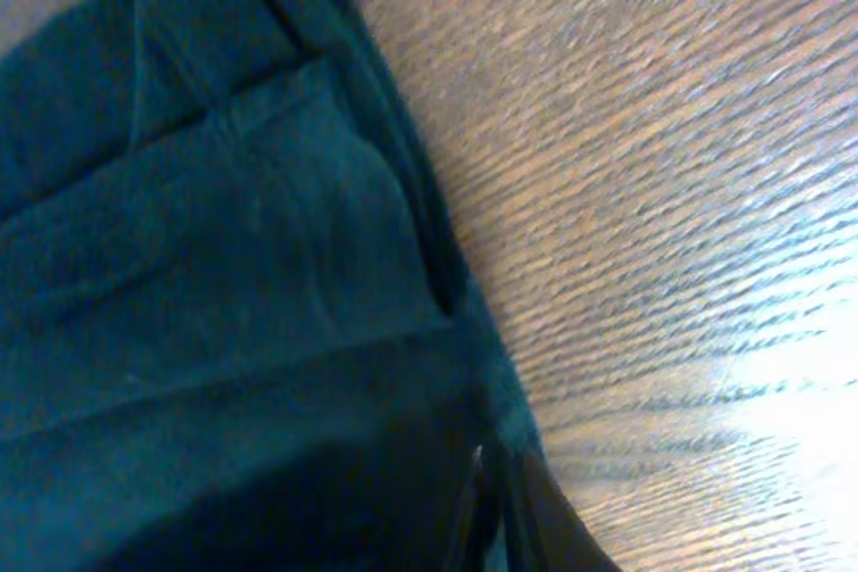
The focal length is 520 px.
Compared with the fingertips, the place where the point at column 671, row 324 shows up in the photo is higher.
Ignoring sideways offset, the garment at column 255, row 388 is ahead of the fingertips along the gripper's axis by 3 cm.
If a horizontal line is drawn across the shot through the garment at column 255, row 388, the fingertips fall below it.
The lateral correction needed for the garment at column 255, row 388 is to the left.
